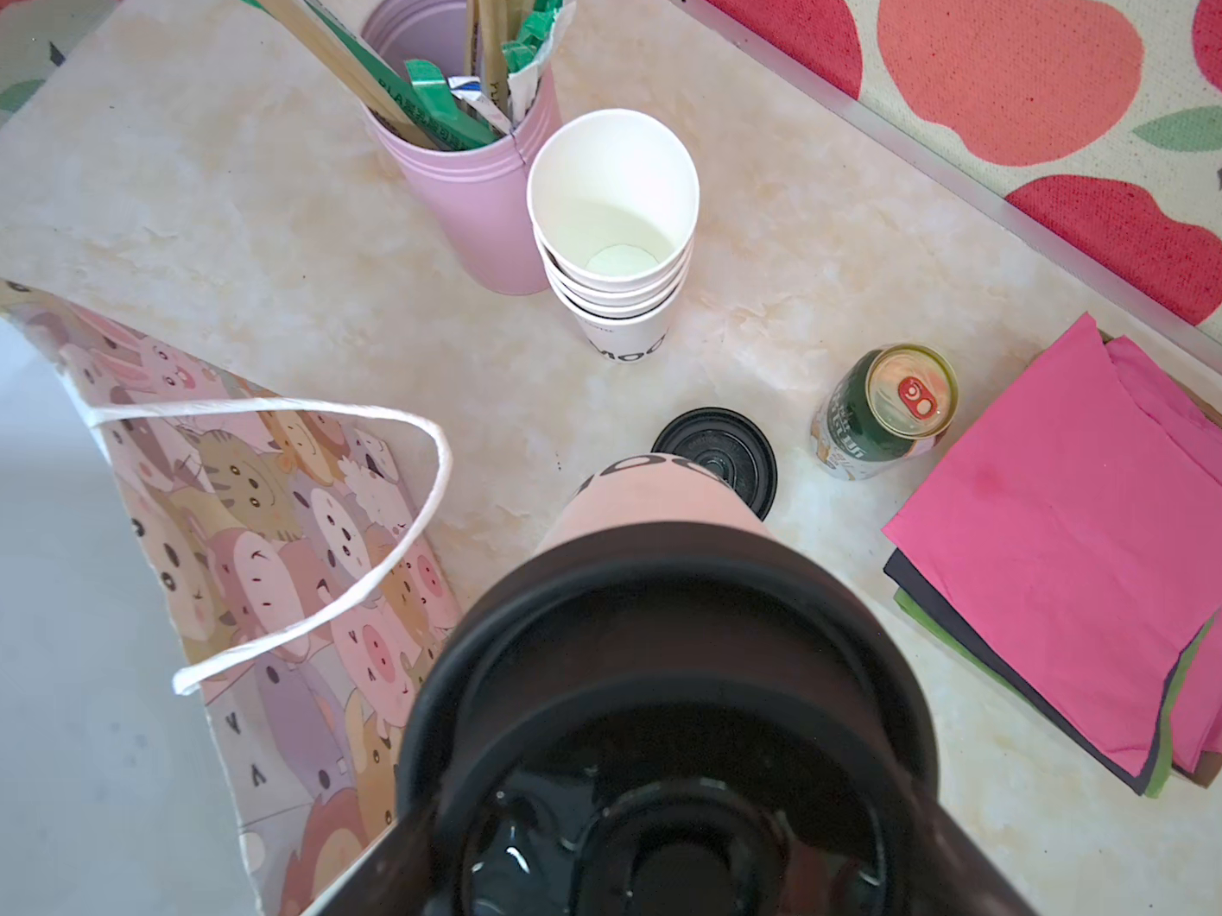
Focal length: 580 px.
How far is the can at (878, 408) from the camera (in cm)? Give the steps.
Actual size ≈ 6.1 cm
Edges: (843, 378), (927, 450)
Size in pixels = √((927 - 843)² + (450 - 378)²) = 111 px
Distance from the camera = focal length · actual size / size in pixels = 580 · 6.1 / 111 = 31.9 cm
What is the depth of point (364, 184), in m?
0.467
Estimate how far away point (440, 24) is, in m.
0.340
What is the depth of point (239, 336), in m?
0.447
